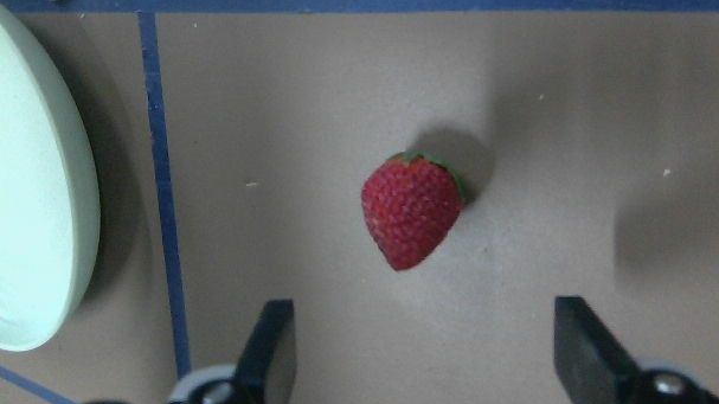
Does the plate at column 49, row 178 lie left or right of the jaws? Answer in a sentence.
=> The plate is positioned to the gripper's left.
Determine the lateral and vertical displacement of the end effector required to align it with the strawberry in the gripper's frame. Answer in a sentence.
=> The sideways and vertical offset from the gripper's axis to the strawberry is 3 mm left and 34 mm up.
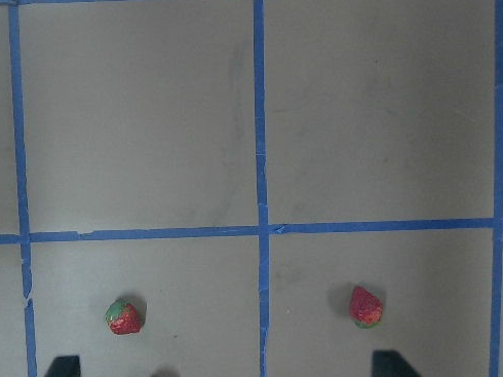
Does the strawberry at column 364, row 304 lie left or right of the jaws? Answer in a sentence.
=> The strawberry at column 364, row 304 is positioned to the gripper's right.
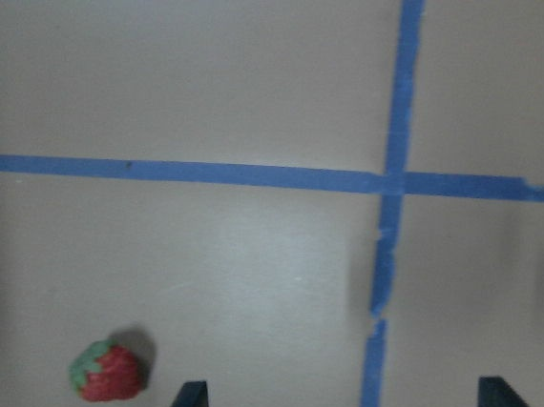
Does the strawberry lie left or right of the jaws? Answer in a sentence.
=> The strawberry is positioned to the gripper's left.
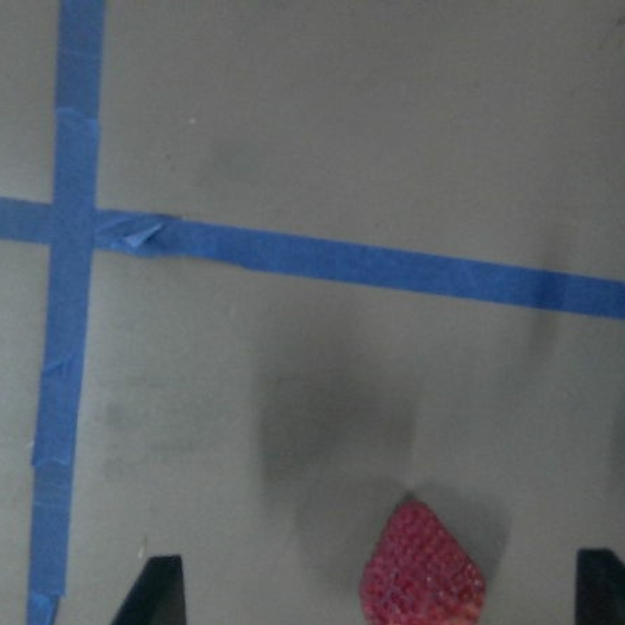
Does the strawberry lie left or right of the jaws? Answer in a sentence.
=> The strawberry is positioned to the gripper's right.
